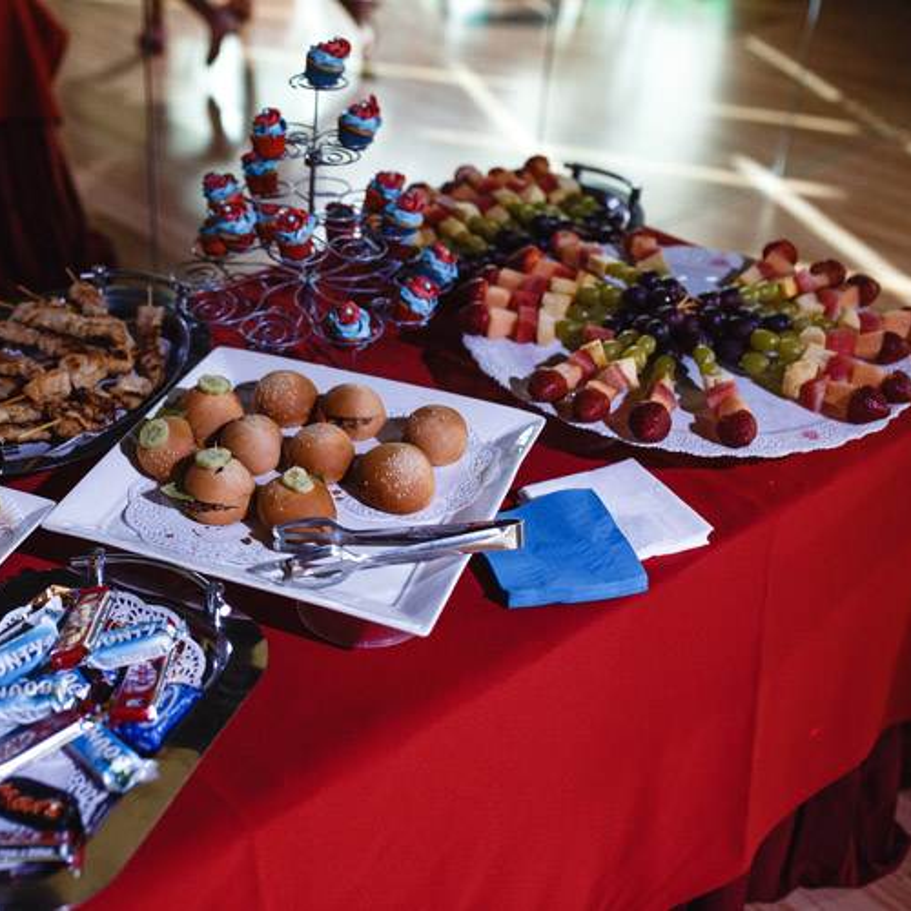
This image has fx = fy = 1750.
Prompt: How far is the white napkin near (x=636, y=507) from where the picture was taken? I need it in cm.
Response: About 139 centimeters

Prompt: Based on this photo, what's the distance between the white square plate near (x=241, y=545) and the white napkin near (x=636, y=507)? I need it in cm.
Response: About 33 centimeters

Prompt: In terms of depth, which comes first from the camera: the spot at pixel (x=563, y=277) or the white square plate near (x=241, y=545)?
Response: The white square plate near (x=241, y=545)

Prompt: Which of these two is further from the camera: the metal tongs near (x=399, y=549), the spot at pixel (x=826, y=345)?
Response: The spot at pixel (x=826, y=345)

